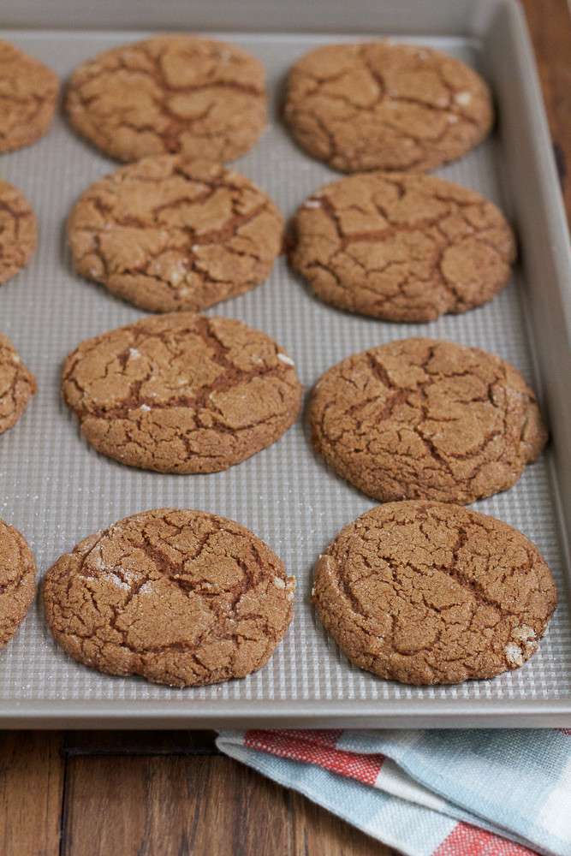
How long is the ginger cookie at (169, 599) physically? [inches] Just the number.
3.1
